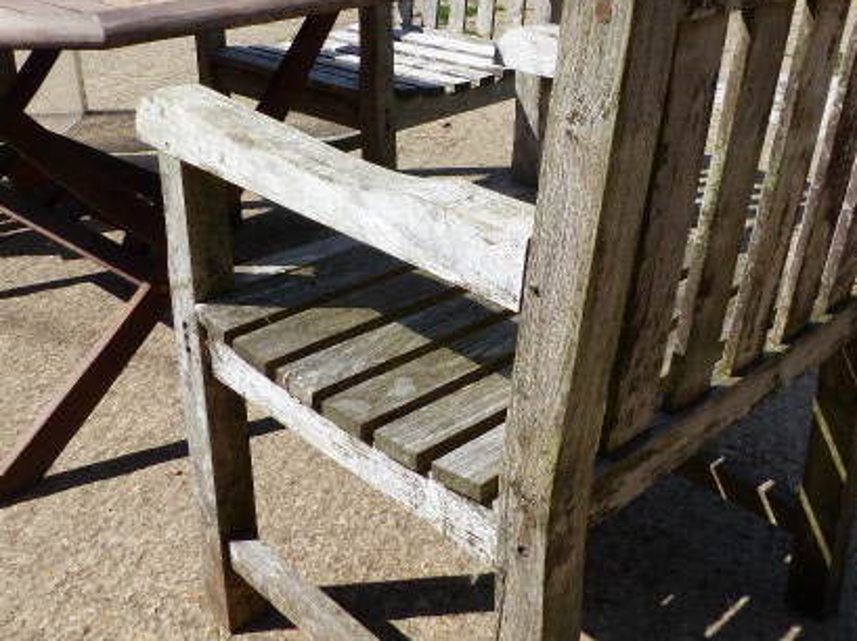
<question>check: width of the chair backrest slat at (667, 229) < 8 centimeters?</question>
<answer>yes</answer>
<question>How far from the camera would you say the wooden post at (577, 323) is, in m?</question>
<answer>Close to 1.304 meters.</answer>
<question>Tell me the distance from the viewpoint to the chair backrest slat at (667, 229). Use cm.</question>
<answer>I'd say 138.0 centimeters.</answer>
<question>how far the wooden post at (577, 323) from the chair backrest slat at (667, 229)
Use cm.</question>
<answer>About 14.5 centimeters.</answer>
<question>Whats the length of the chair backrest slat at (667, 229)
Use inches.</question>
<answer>16.5 inches, roughly.</answer>
